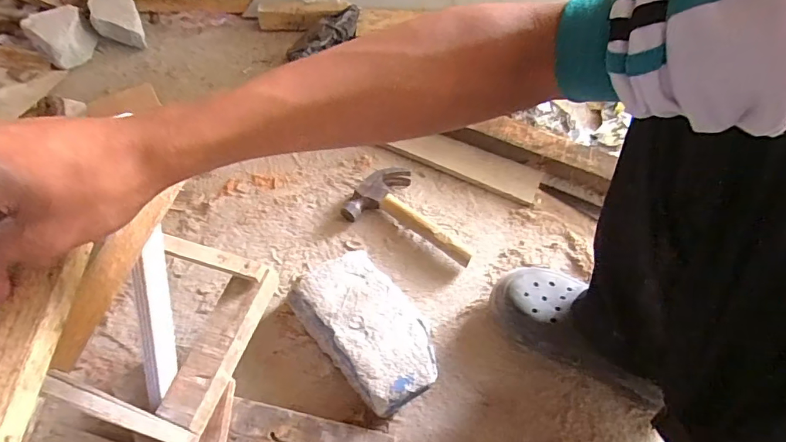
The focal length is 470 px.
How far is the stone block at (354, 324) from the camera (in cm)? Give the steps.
Opposite edges: (317, 265), (421, 393)
Physical span: about 21.6 cm
Span in the image = sqrt((421 - 317)^2 + (393 - 265)^2) = 165 px
Depth = focal length * physical span / span in the image = 470 * 21.6 / 165 = 61.5 cm
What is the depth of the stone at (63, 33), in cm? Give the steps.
Opposite edges: (43, 10), (81, 65)
Physical span: about 12.5 cm
Span in the image = sqrt((81 - 43)^2 + (65 - 10)^2) = 67 px
Depth = focal length * physical span / span in the image = 470 * 12.5 / 67 = 87.7 cm
